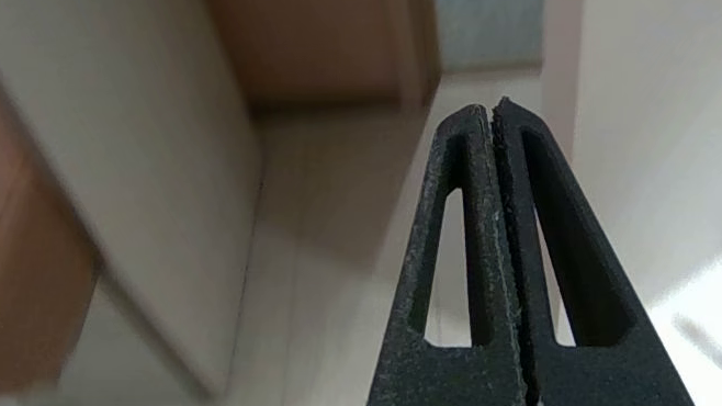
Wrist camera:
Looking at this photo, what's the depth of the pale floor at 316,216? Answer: 108.6 centimeters
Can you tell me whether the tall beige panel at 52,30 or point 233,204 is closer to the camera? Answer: The tall beige panel at 52,30
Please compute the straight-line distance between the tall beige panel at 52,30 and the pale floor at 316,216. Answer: 51.9 centimeters
